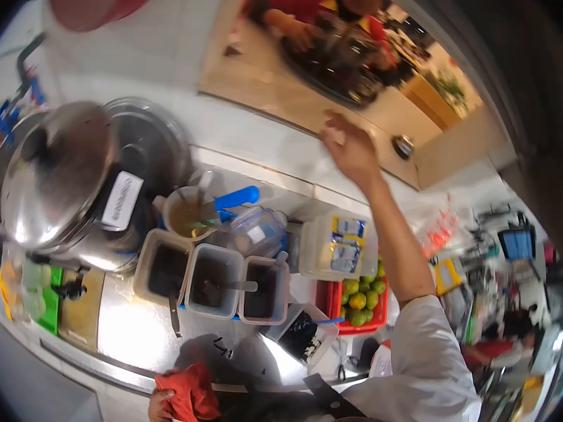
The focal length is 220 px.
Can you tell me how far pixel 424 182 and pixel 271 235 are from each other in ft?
1.524

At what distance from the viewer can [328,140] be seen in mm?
351

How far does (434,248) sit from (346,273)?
1.129 ft

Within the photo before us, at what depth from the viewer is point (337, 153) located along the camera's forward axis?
339mm

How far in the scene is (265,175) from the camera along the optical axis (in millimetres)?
520

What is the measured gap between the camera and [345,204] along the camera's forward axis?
0.610m

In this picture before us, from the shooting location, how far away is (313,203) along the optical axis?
22.67 inches

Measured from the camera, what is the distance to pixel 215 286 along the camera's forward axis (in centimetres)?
50.1

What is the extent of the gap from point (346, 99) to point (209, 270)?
577mm

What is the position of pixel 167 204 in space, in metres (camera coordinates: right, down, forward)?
(-0.238, -0.014, 0.408)

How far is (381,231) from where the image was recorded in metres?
0.341

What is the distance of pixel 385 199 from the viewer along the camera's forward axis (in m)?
0.320

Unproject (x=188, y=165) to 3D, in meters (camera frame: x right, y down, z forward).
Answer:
(-0.221, -0.107, 0.473)

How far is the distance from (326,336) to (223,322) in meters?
0.284

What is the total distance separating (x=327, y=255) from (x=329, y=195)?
20.1 centimetres

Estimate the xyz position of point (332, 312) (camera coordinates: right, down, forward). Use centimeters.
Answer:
(15.6, 31.4, 60.8)

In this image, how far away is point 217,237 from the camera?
0.568 metres
